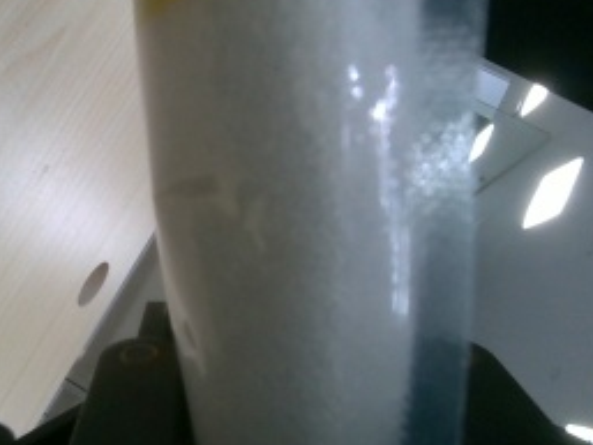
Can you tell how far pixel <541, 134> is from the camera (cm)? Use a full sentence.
Measured from the camera, pixel <541, 134> is 296.7cm away.
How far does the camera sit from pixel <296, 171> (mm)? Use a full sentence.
From the viewpoint of this photo, pixel <296, 171> is 59mm away.
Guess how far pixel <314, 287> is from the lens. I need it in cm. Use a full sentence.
The depth of pixel <314, 287> is 6.1cm.
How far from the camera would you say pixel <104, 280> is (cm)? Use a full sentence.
The camera sees pixel <104, 280> at a depth of 49.8cm.
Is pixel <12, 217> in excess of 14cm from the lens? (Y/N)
Y.
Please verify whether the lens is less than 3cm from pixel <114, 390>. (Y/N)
N.
